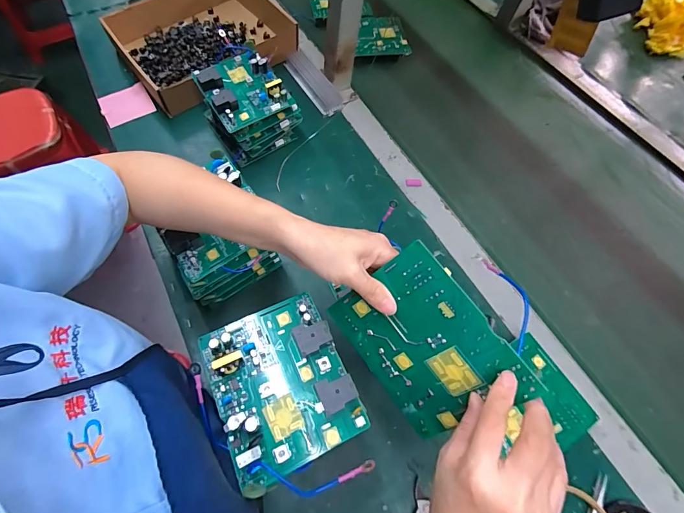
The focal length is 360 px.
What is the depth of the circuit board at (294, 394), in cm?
32.0
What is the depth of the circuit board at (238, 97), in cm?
56.7
